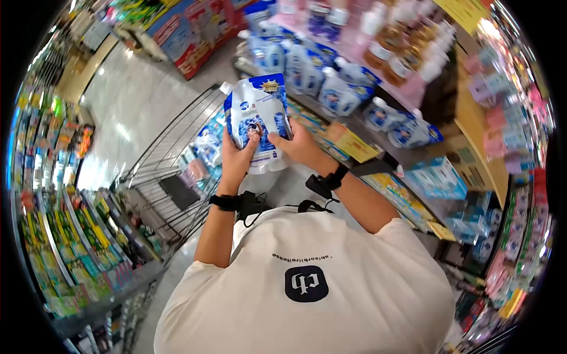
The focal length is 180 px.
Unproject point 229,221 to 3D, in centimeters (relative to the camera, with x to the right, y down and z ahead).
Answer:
(-12.7, 11.0, 40.6)

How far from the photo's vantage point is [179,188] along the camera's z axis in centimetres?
90.4

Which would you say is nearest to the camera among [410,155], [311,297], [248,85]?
[311,297]

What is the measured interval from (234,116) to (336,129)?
43.4 cm

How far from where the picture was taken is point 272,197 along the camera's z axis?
144.1 centimetres

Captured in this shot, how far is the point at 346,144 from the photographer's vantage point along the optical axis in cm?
71.9

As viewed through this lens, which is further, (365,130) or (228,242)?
(365,130)

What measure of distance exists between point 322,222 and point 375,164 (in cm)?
48.4

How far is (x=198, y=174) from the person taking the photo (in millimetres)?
944

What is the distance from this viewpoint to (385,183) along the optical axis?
0.84 m

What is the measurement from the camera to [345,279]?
0.678ft

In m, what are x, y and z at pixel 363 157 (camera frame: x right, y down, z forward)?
(0.332, -0.075, 0.704)

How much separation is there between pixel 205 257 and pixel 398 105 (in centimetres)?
68.7

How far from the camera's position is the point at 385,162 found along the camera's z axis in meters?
0.65

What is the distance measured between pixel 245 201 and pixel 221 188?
65 mm

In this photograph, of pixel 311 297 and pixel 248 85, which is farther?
pixel 248 85

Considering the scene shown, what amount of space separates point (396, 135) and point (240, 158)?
57.9cm

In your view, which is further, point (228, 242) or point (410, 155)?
point (410, 155)

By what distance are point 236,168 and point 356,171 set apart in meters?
0.76

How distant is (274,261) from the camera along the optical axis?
0.865 ft

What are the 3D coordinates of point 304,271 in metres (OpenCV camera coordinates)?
(0.031, 0.144, 0.242)

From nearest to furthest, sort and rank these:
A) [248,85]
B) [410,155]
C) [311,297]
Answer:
1. [311,297]
2. [248,85]
3. [410,155]

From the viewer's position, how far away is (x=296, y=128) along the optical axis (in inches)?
15.51
